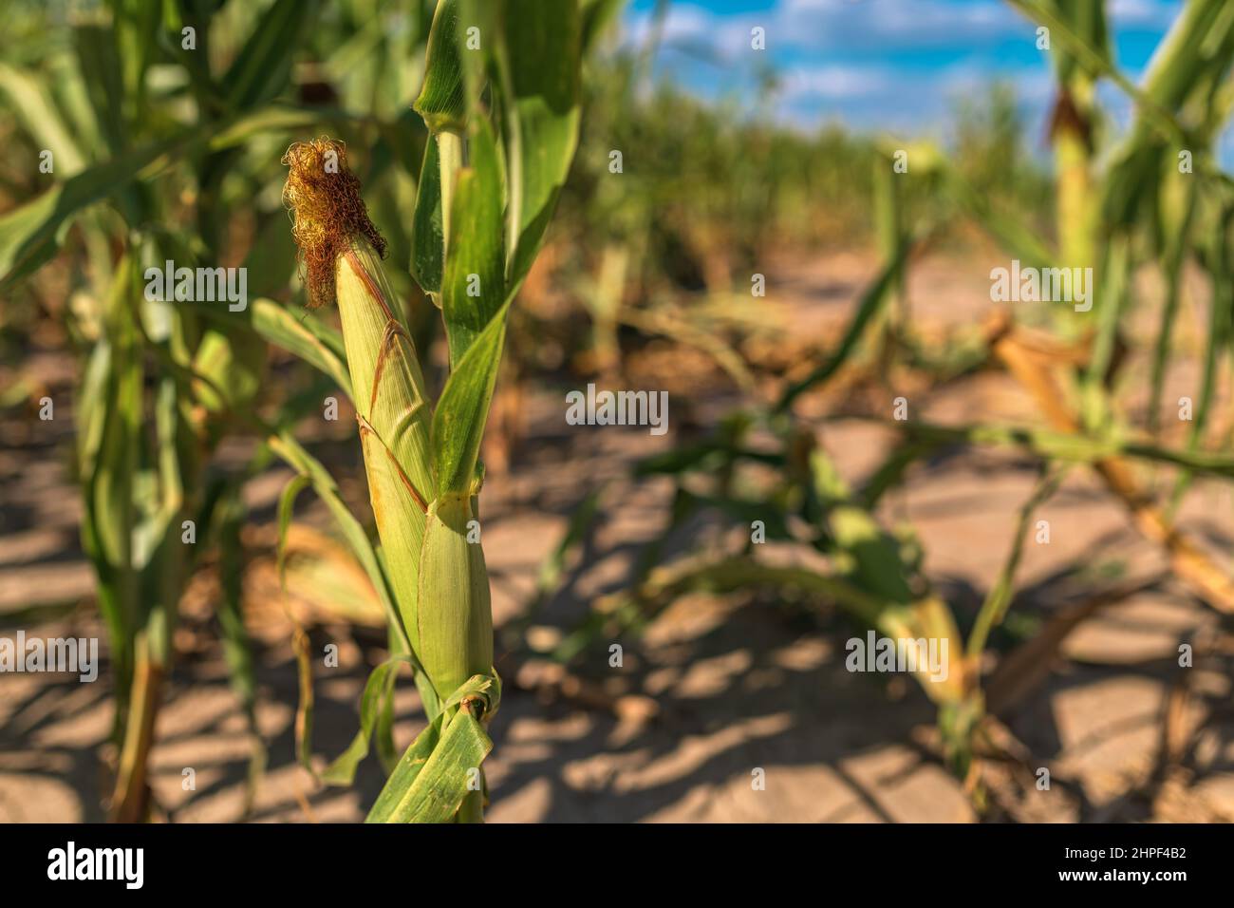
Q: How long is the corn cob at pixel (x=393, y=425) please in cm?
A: 24.0 centimetres.
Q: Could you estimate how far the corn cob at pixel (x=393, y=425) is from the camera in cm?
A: 54.2 centimetres.
